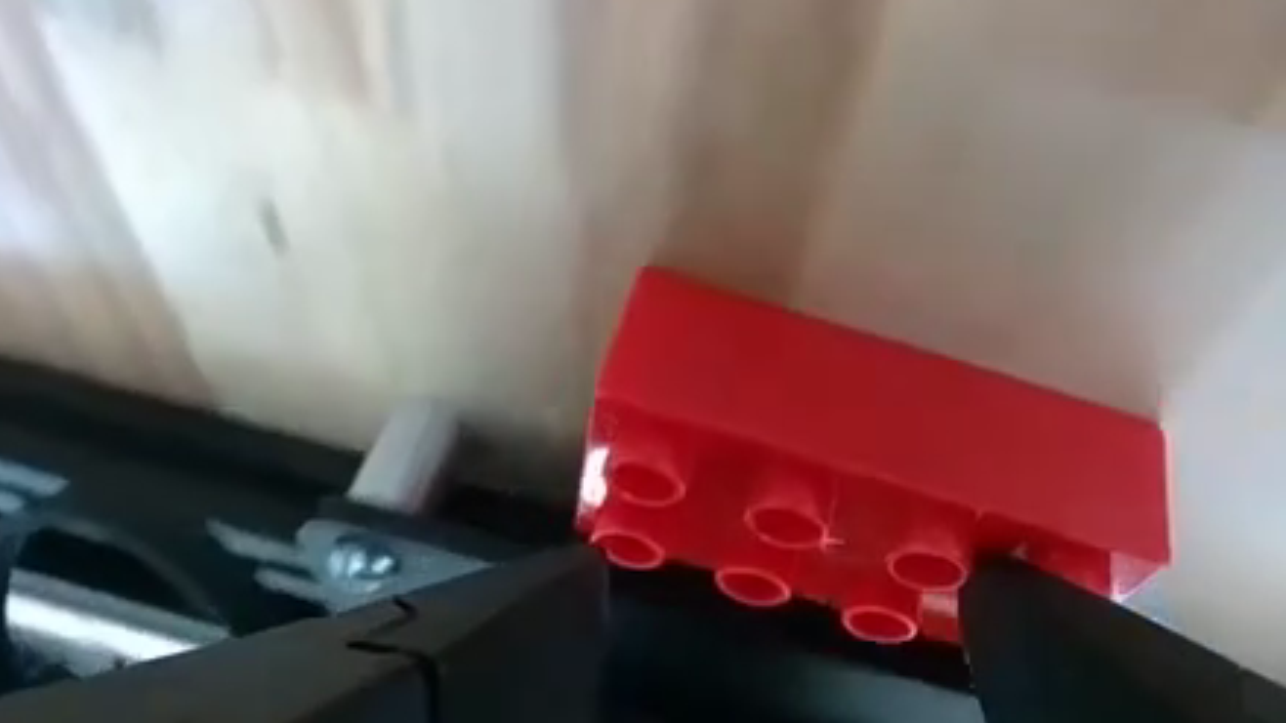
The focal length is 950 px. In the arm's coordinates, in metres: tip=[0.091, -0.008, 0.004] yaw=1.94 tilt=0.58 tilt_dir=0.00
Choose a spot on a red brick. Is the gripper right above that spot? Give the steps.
Red brick: pixel (880, 487)
Going straight down, the gripper lands at: (788, 584)
Gap right in the picture ≈ 0.008 m
Gap up in the picture ≈ 0.018 m
Picture right, in the arm's axes = (cos(yaw), sin(yaw)) = (cos(1.94), sin(1.94)) = (-0.361, 0.933)
Picture up, in the arm's axes = (-sin(yaw), cos(yaw)) = (-0.933, -0.361)
Move = gap right · picture right + gap up · picture up = 0.008 · (-0.361, 0.933) + 0.018 · (-0.933, -0.361) = (-0.020, 0.001) m
Target = tip + move = (0.091, -0.008) + (-0.020, 0.001) = (0.071, -0.007) m
Length of the move = √((-0.020)² + 0.001²) = 0.02002 m
Lined up (within 0.02 m)? 0.02002 ≥ 0.02, so no
